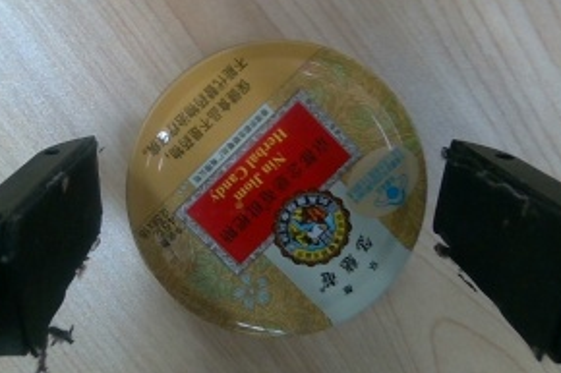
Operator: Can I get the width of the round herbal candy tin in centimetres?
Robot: 6.9
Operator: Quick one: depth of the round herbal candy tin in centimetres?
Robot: 9.7
